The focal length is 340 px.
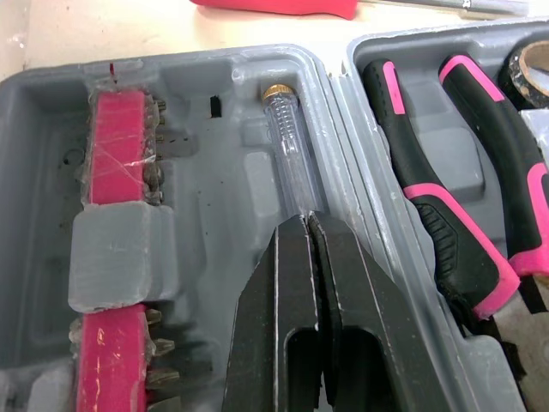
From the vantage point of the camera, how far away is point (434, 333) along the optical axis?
0.09 meters

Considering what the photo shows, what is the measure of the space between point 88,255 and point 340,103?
0.303 feet

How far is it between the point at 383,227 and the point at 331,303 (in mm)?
44

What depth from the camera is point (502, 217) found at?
0.11 m

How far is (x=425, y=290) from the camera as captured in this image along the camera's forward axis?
0.301 ft

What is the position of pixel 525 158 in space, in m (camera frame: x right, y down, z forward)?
(0.084, -0.016, 0.112)

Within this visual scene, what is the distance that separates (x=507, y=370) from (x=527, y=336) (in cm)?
1.2

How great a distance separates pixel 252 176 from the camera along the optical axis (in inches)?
4.52

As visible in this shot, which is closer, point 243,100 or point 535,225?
point 535,225

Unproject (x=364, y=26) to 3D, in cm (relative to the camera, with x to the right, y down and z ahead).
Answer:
(4.4, -8.7, 16.2)

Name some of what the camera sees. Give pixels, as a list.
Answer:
- clear-handled tester screwdriver (287, 142)

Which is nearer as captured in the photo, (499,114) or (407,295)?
(407,295)

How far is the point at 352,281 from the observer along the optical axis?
6.5cm

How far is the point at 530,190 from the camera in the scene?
106 mm

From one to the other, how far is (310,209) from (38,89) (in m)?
0.10

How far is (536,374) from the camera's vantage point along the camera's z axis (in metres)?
0.09

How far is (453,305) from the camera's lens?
0.308 feet

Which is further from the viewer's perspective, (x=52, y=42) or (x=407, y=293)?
(x=52, y=42)
